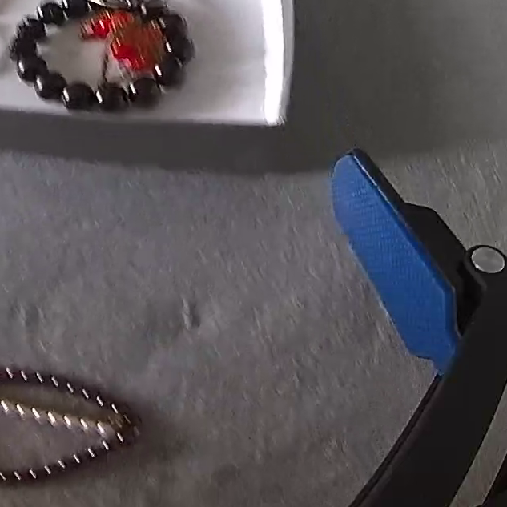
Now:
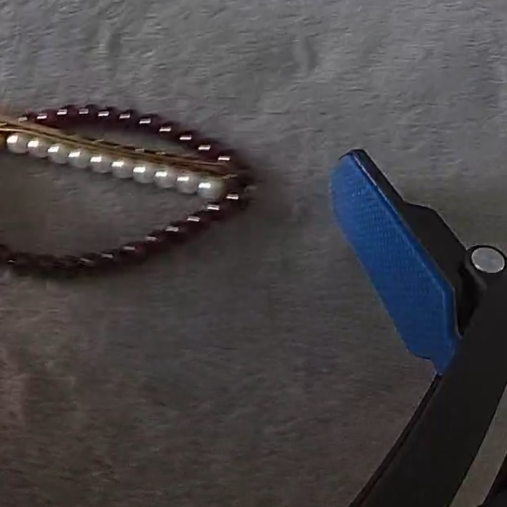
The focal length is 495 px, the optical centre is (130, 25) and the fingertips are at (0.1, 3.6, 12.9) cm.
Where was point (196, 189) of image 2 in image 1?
[96, 432]
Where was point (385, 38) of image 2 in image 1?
[266, 291]
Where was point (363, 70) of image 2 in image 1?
[242, 325]
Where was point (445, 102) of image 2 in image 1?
[318, 343]
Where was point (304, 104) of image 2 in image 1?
[186, 360]
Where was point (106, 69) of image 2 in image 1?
[26, 338]
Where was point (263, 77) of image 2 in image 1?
[151, 340]
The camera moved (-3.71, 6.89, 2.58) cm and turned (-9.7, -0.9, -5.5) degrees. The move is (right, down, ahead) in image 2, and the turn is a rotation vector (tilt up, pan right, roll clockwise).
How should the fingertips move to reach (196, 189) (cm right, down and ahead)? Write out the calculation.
In image 1: (96, 432)
Lens distortion: too large to triangulate
Depth by eye ≈ 11.7 cm
Right of the camera ≈ 1.6 cm
Down from the camera ≈ 4.1 cm
Offset = (right, down, depth) − fingertips = (1.6, 4.1, 11.7) − (0.1, 3.6, 12.9) = (1.5, 0.5, -1.2) cm
Would the fingertips close on that exact spot? yes
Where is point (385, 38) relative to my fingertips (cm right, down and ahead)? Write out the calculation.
In image 1: (266, 291)
Lens distortion: too large to triangulate
Depth by eye ≈ 14.1 cm
Right of the camera ≈ 8.1 cm
Down from the camera ≈ 0.4 cm
Offset = (right, down, depth) − fingertips = (8.1, 0.4, 14.1) − (0.1, 3.6, 12.9) = (8.0, -3.2, 1.2) cm
Would the fingertips close on that exact spot? no
